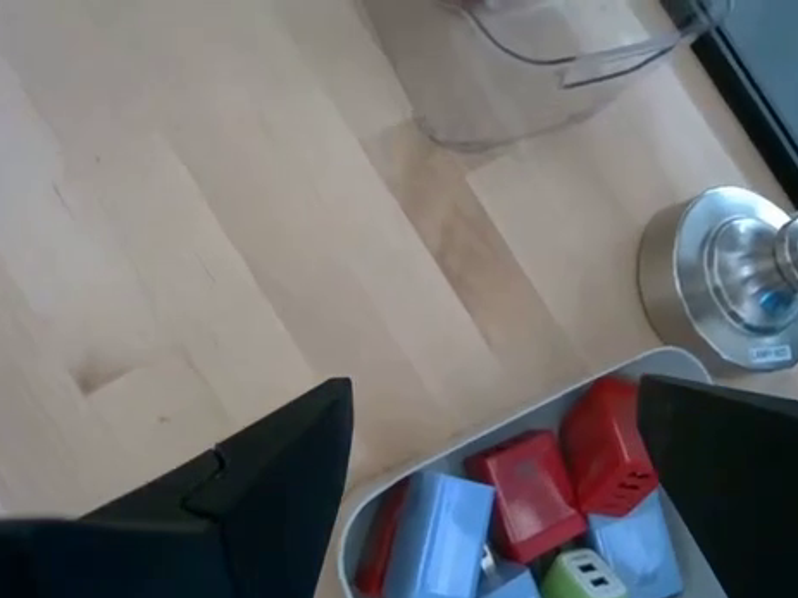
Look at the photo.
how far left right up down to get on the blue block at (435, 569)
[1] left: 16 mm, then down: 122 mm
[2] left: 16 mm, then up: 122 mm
1
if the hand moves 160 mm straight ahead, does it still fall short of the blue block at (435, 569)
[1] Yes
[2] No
2
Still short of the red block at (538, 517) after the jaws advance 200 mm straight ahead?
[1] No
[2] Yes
1
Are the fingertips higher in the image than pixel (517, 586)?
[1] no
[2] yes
2
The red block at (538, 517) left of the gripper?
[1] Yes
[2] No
2
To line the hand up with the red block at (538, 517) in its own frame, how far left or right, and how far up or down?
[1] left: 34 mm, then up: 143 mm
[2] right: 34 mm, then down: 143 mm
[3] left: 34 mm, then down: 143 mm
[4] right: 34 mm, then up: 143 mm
2
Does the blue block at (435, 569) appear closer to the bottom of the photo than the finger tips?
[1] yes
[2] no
1
